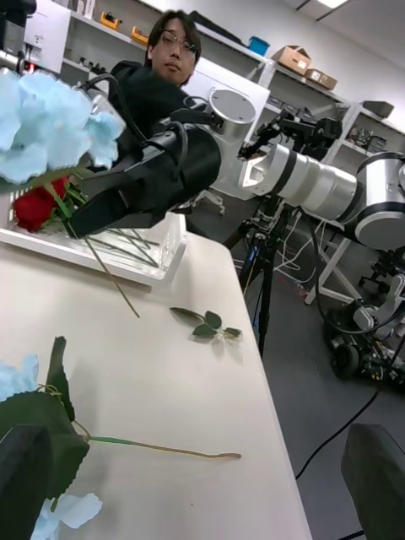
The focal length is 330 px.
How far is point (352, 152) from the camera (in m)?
5.244
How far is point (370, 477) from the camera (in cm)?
8.9
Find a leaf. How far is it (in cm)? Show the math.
Position in the image: (56, 375)
Opposite edges: (47, 381), (66, 379)
Span in pixels = sqrt((66 - 47)^2 + (381 - 379)^2) = 19 px
Real span: about 1.7 cm
Distance = focal length * real span / span in pixels = 330 * 1.7 / 19 = 29.5 cm
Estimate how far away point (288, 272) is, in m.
3.272
